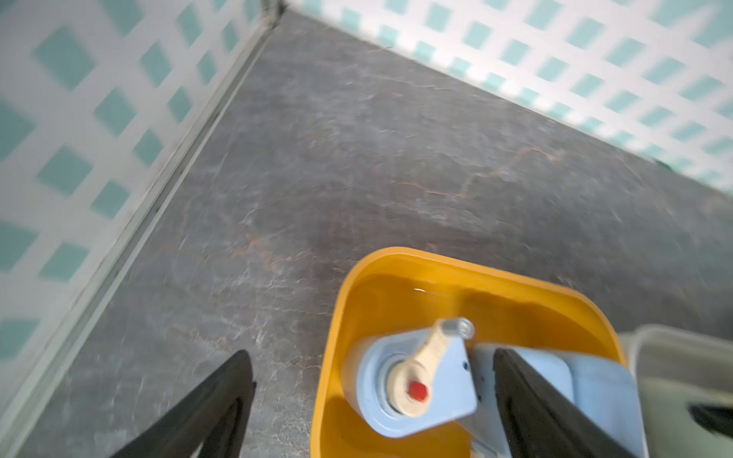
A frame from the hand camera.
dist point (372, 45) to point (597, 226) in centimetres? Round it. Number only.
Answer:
38
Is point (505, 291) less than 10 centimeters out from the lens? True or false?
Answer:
False.
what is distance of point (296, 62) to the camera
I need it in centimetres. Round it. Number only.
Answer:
32
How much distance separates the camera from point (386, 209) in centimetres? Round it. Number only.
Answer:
28
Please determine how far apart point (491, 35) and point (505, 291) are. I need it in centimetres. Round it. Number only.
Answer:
33
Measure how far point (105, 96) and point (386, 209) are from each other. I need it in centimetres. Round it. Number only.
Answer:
26
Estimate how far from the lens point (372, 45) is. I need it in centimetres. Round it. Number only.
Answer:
36
